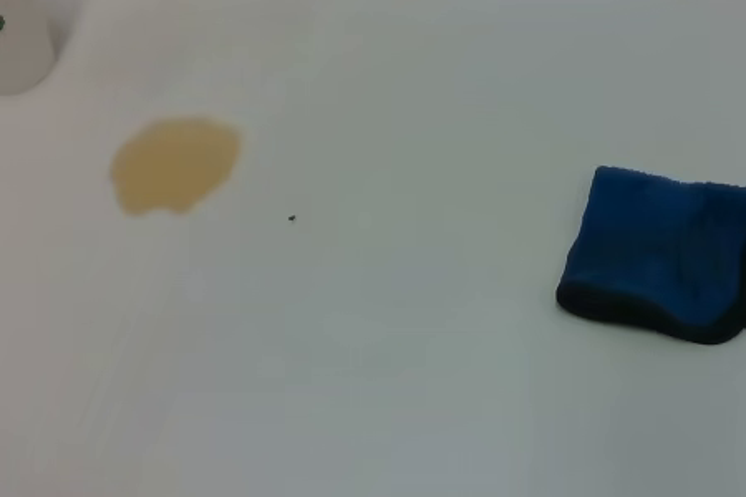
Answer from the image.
how far is the tea stain at (173, 163) from the blue rag at (678, 252) in real life
Measure in mm.
Approximately 311mm.
Ignore everything else; how wide is the tea stain at (173, 163)? Measure in mm.
Approximately 74mm.
